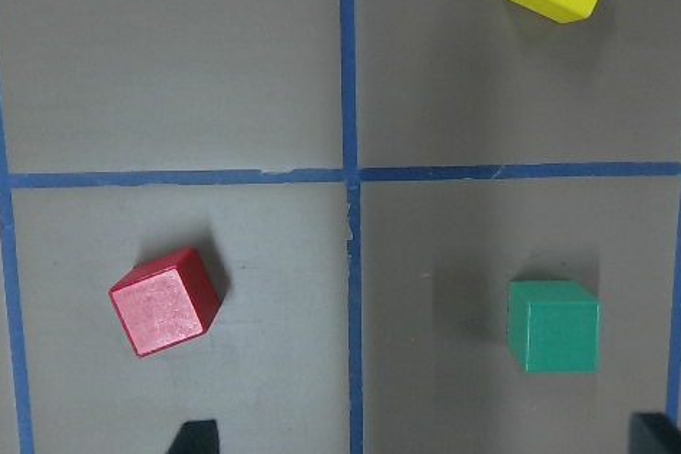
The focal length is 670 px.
Input: Compute the distance along the gripper's forward axis from the finger tips to the green cube. Give it in centimetres.
Output: Approximately 27.7 cm
Input: Is the target, the green cube, left or right of where the fingers are?
Output: Right
